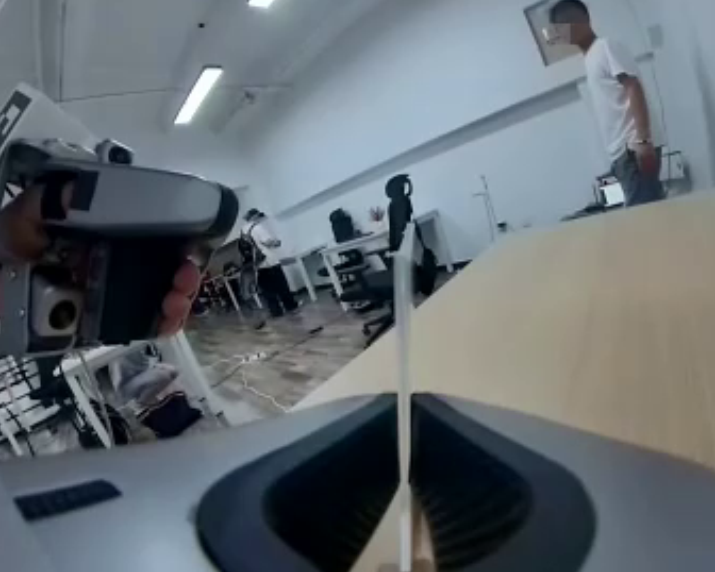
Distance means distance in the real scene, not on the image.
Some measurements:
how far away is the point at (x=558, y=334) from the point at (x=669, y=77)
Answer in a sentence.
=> distance from the point at (x=669, y=77) to the point at (x=558, y=334) is roughly 8.8 feet
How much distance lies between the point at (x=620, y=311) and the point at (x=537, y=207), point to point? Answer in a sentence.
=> A string stretched from the point at (x=620, y=311) to the point at (x=537, y=207) would measure 9.4 feet.
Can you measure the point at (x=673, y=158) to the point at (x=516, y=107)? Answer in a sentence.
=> Taking depth into account, the point at (x=673, y=158) and the point at (x=516, y=107) are 4.7 feet apart.
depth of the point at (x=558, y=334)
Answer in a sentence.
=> From the viewpoint of this photo, the point at (x=558, y=334) is 1.1 feet away.
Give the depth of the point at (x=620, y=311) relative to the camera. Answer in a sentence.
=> The point at (x=620, y=311) has a depth from the camera of 1.0 feet.
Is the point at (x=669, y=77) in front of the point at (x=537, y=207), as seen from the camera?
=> yes
